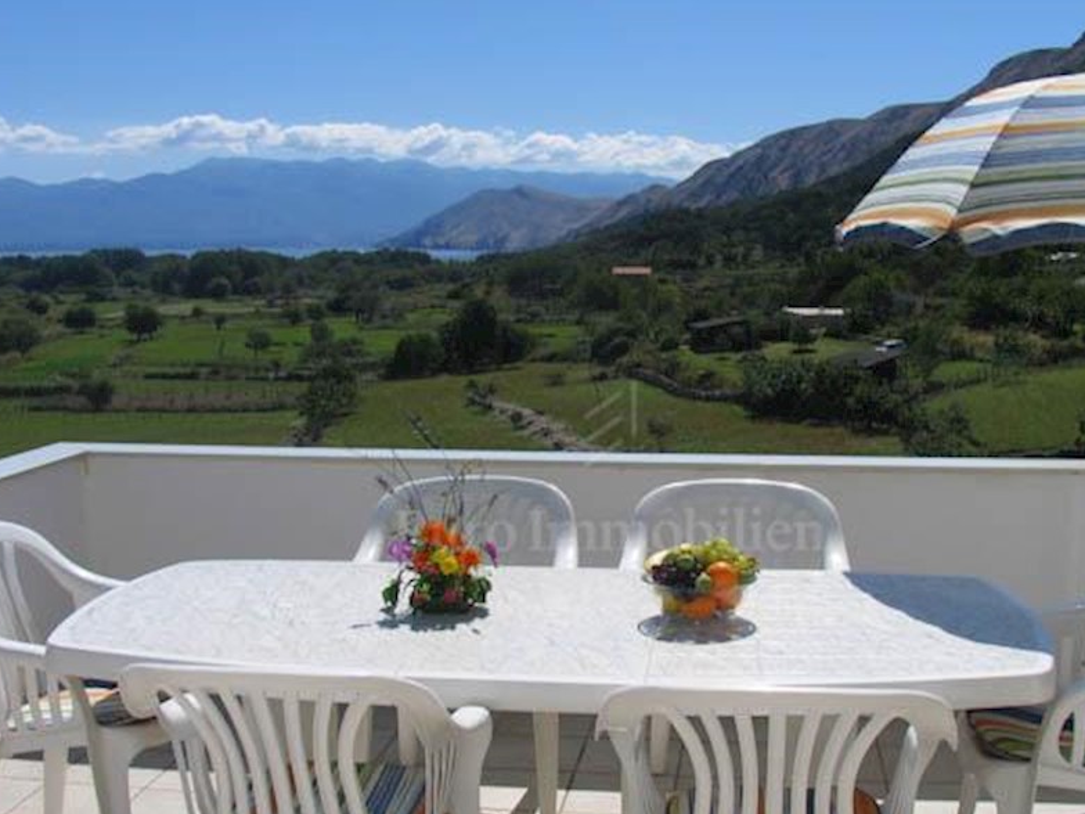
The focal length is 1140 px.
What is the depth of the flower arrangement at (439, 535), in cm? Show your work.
Edges: (457, 469), (457, 618)
Actual span ≈ 32.6 cm
Apparent span = 618 − 469 = 149 px
Distance = focal length × actual span / apparent span = 1140 × 32.6 / 149 = 249.4 cm
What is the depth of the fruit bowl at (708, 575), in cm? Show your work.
Edges: (644, 570), (760, 571)
Actual span ≈ 24.4 cm
Apparent span = √((760 − 644)² + (571 − 570)²) = 116 px
Distance = focal length × actual span / apparent span = 1140 × 24.4 / 116 = 239.8 cm
